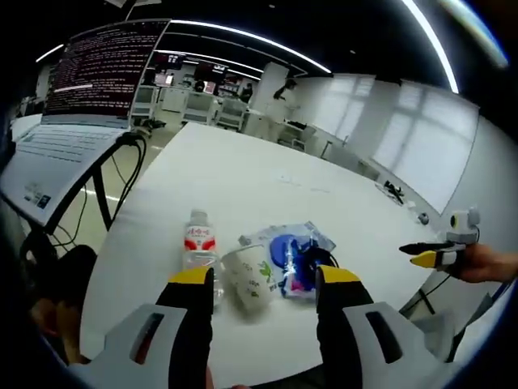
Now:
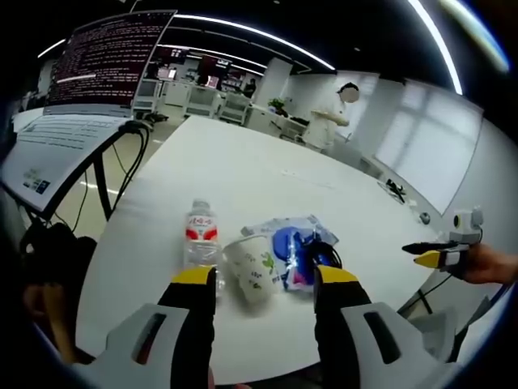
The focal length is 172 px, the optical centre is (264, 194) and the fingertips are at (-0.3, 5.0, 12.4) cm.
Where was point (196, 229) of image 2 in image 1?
[195, 240]
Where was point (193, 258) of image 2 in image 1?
[191, 267]
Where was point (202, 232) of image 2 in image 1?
[201, 242]
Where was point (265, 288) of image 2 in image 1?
[262, 296]
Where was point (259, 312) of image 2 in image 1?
[257, 319]
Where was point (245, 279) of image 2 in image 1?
[243, 288]
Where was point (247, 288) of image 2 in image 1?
[245, 296]
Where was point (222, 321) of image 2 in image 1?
[221, 328]
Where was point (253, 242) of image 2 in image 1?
[250, 252]
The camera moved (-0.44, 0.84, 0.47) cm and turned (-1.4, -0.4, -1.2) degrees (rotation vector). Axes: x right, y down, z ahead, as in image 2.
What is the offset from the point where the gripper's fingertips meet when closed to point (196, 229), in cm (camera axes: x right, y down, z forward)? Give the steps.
Same point in image 1: (195, 240)
Lens distortion: small
With the camera's turn undone = (195, 240) rotated by (1.4, 0.4, 1.2) degrees = (196, 234)
Parallax in y = 234 - 229 = 5 px, too small to triangulate
Depth: about 22.1 cm
Right of the camera: about -9.4 cm
Down from the camera: about 4.8 cm
Offset = (right, down, depth) - fingertips = (-9.4, 4.8, 22.1) - (-0.3, 5.0, 12.4) = (-9.1, -0.2, 9.7) cm
Would the fingertips close on that exact spot? no
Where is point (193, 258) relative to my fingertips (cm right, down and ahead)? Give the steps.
Same point in image 1: (191, 267)
Lens distortion: too large to triangulate
Depth: about 19.8 cm
Right of the camera: about -9.3 cm
Down from the camera: about 8.2 cm
Offset = (right, down, depth) - fingertips = (-9.3, 8.2, 19.8) - (-0.3, 5.0, 12.4) = (-9.0, 3.2, 7.4) cm
Would the fingertips close on that exact spot? no
